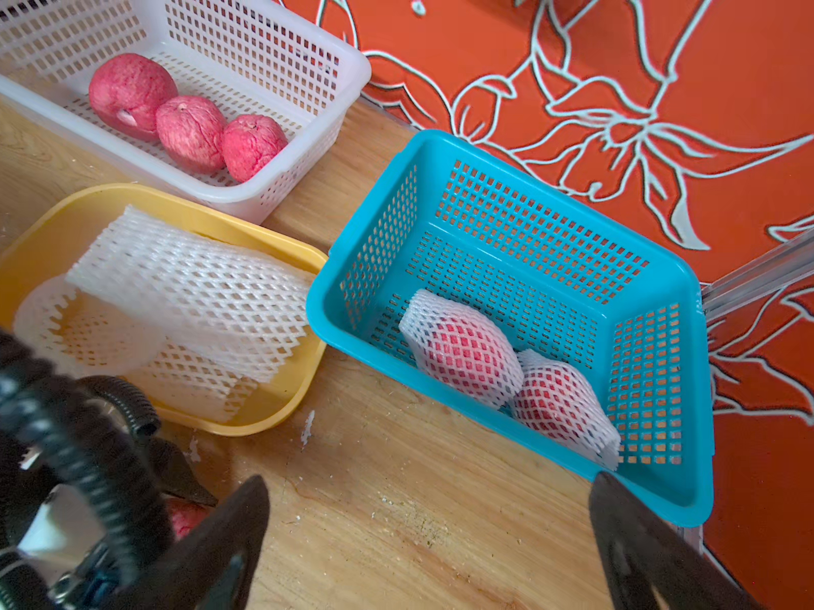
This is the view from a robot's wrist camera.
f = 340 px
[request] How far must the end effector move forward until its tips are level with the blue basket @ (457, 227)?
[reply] About 375mm, forward only.
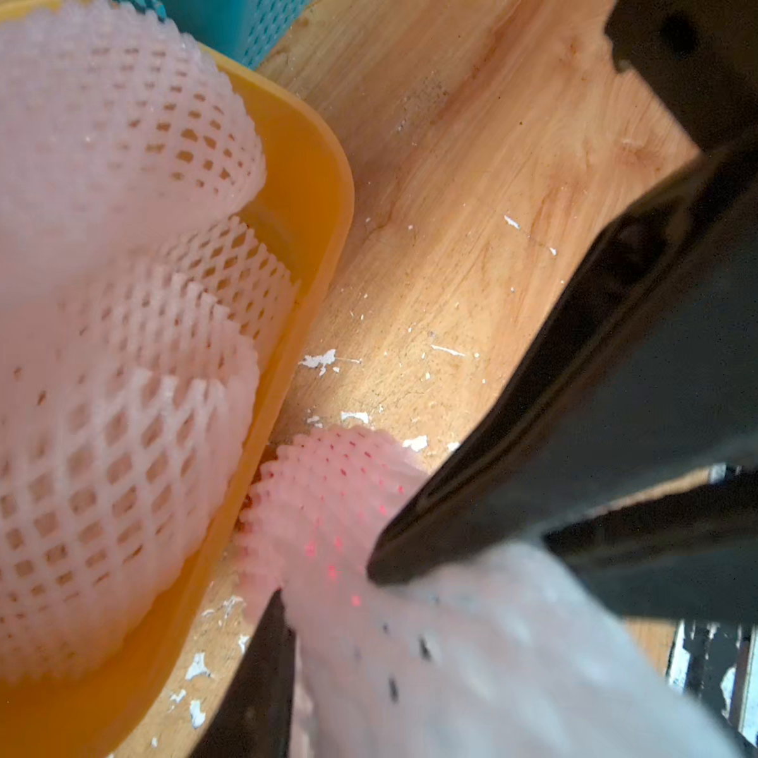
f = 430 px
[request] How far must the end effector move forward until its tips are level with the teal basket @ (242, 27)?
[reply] About 184mm, forward only.
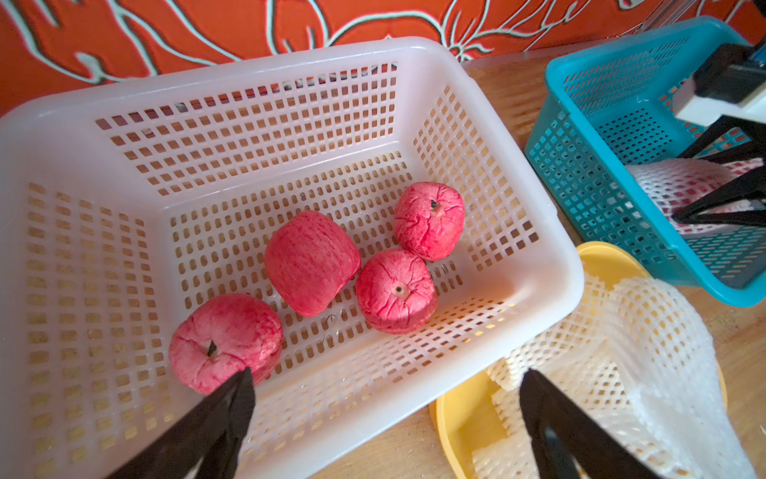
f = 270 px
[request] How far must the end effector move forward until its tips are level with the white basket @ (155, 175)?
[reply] About 177mm, forward only.
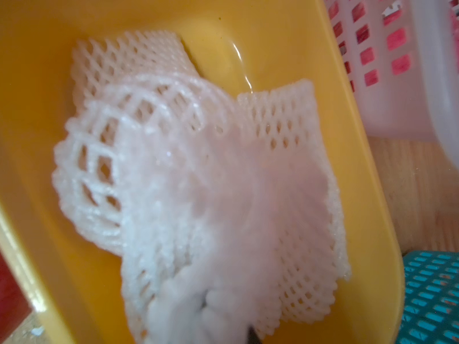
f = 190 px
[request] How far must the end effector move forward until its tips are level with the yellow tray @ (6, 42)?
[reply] About 20mm, forward only.
